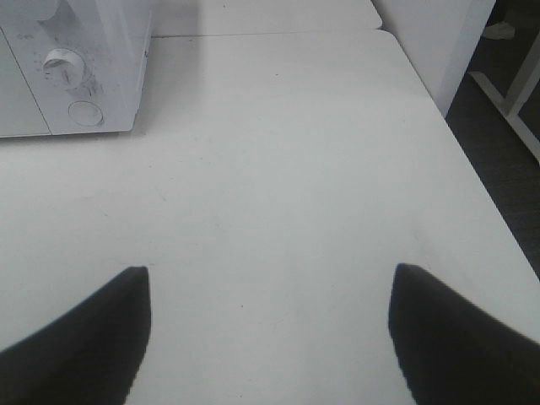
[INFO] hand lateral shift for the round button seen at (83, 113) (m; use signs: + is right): -0.201
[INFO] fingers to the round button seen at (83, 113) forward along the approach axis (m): 0.379
